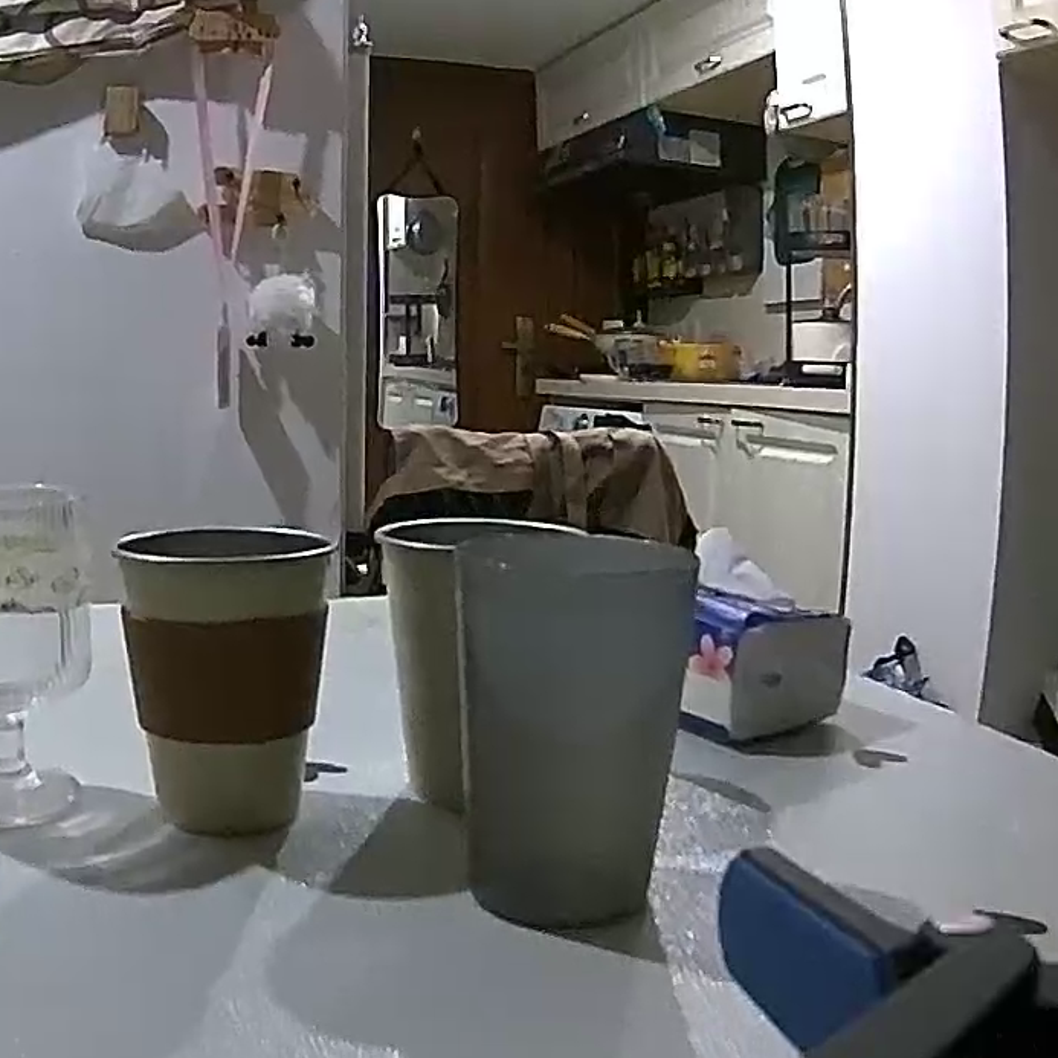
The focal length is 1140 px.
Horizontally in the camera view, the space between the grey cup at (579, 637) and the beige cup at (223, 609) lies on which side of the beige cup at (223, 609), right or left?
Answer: right
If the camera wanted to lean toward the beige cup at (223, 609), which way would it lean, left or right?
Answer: left
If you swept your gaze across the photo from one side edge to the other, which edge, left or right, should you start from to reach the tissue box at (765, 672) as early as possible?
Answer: right
